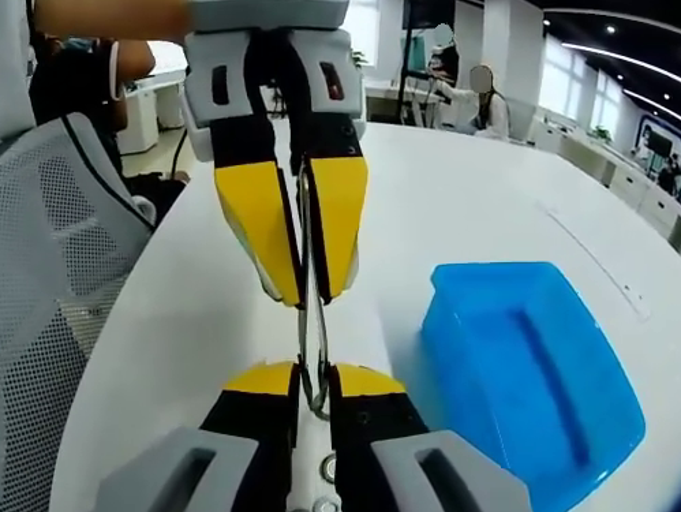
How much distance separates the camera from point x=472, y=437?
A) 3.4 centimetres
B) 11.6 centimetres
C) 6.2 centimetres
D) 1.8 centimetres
B) 11.6 centimetres
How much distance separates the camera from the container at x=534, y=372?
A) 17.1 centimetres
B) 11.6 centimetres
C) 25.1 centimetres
A) 17.1 centimetres
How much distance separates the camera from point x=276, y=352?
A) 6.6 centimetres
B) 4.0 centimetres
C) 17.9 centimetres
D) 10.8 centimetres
C) 17.9 centimetres
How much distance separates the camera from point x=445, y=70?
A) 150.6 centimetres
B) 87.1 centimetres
A) 150.6 centimetres
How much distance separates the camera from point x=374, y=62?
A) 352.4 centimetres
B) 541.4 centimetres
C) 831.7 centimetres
A) 352.4 centimetres
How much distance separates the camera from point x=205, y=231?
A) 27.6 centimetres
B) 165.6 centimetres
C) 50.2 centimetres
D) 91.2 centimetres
A) 27.6 centimetres
